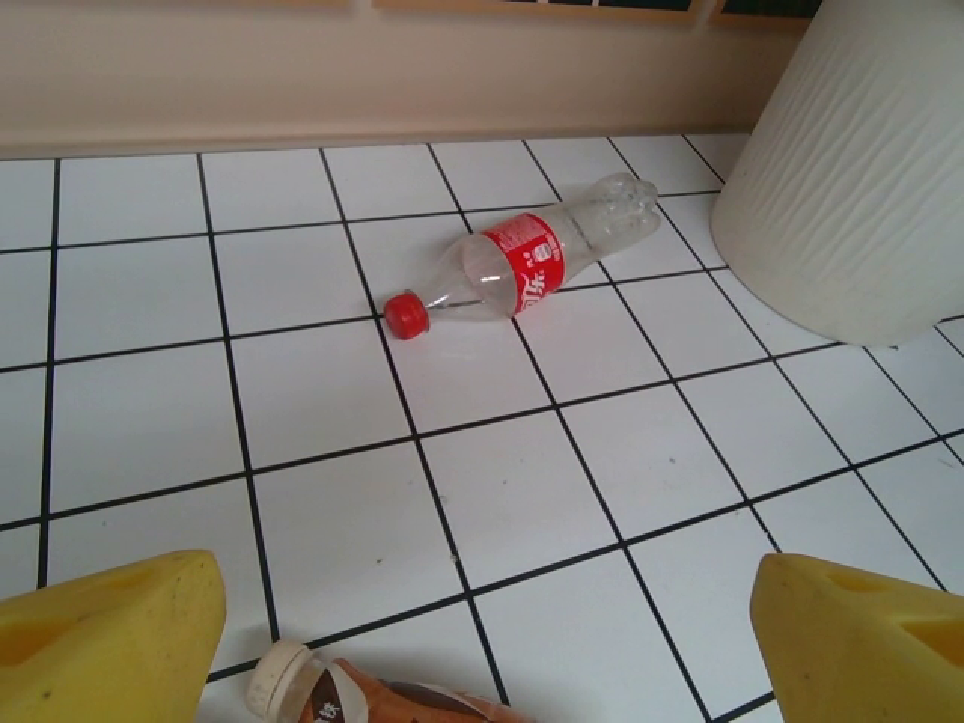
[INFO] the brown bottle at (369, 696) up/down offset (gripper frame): 165 mm down
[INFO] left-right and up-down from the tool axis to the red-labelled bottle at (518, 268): 24 mm right / 50 mm down
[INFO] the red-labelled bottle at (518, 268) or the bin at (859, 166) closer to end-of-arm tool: the red-labelled bottle
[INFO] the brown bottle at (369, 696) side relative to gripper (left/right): left
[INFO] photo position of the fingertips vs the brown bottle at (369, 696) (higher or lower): higher
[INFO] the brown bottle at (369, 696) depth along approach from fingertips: 93 mm
